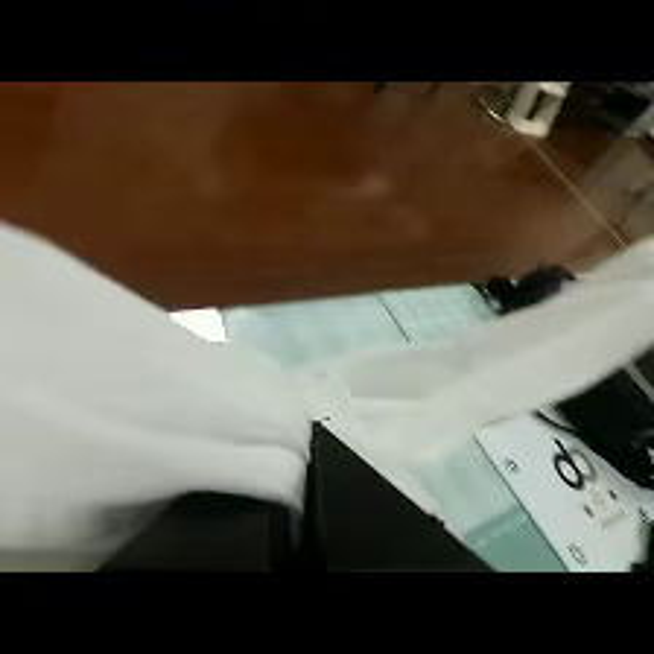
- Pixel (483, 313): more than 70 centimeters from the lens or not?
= yep
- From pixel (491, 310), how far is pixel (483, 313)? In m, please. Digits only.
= 0.034
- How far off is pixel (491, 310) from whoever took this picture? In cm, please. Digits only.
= 129.6
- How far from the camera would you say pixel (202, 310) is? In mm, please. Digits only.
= 893
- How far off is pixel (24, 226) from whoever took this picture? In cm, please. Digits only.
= 82.3
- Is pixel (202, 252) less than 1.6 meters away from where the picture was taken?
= yep
